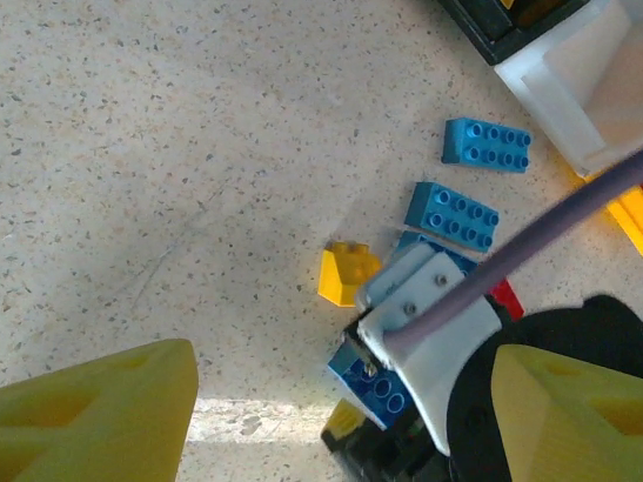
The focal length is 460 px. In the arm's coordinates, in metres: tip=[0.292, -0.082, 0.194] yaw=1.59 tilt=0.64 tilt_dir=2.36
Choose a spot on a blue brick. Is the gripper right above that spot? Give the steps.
Blue brick: pixel (474, 144)
Where the gripper would land: (191, 248)
Gap right in the picture ≈ 0.187 m
Gap up in the picture ≈ 0.062 m
Picture right, in the arm's axes = (cos(yaw), sin(yaw)) = (cos(1.59), sin(1.59)) = (-0.019, 1.000)
Picture up, in the arm's axes = (-sin(yaw), cos(yaw)) = (-1.000, -0.019)
Move = gap right × picture right + gap up × picture up = 0.187 × (-0.019, 1.000) + 0.062 × (-1.000, -0.019) = (-0.066, 0.186) m
Target = tip + move = (0.292, -0.082) + (-0.066, 0.186) = (0.226, 0.104) m
Length of the move = √((-0.066)² + 0.186²) = 0.197 m
Lined up (within 0.02 m)? 0.197 ≥ 0.02, so no
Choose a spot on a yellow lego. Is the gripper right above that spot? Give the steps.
Yellow lego: pixel (349, 265)
Where the gripper would land: (191, 248)
Gap right in the picture ≈ 0.089 m
Gap up in the picture ≈ -0.014 m
Picture right, in the arm's axes = (cos(yaw), sin(yaw)) = (cos(1.59), sin(1.59)) = (-0.019, 1.000)
Picture up, in the arm's axes = (-sin(yaw), cos(yaw)) = (-1.000, -0.019)
Move = gap right × picture right + gap up × picture up = 0.089 × (-0.019, 1.000) + (-0.014) × (-1.000, -0.019) = (0.012, 0.089) m
Target = tip + move = (0.292, -0.082) + (0.012, 0.089) = (0.304, 0.007) m
Length of the move = √(0.012² + 0.089²) = 0.090 m
Lined up (within 0.02 m)? 0.090 ≥ 0.02, so no
